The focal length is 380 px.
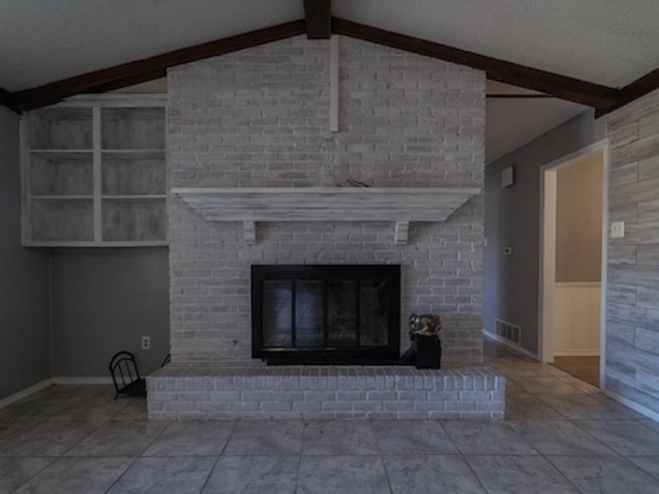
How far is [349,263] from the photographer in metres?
2.89

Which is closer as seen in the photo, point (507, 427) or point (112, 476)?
point (112, 476)

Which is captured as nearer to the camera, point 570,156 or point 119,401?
point 119,401

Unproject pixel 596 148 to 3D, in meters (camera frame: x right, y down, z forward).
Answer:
(2.24, -0.82, 3.17)

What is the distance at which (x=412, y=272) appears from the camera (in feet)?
9.56

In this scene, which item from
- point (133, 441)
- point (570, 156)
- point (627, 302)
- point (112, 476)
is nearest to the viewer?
point (112, 476)

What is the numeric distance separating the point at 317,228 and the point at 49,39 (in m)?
2.12

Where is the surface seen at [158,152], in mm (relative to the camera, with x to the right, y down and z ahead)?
(-1405, -770, 3094)

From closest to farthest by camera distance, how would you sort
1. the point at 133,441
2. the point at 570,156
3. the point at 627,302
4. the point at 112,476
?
the point at 112,476, the point at 133,441, the point at 627,302, the point at 570,156

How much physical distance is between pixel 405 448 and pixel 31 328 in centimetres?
307

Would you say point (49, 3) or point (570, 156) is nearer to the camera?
point (49, 3)

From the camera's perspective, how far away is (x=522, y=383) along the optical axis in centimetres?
323

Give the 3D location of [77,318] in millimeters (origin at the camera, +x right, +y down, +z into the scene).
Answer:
(-2214, 636, 3272)

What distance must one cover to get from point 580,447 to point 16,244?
165 inches

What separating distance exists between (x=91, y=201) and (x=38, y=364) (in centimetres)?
145

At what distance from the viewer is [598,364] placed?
381 centimetres

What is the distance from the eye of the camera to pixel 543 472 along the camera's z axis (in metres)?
1.92

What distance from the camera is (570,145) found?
351cm

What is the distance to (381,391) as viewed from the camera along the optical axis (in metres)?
2.54

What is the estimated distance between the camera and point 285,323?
9.39 feet

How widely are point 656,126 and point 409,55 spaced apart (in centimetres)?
176

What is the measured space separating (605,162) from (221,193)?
9.85ft

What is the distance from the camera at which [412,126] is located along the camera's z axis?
9.54ft
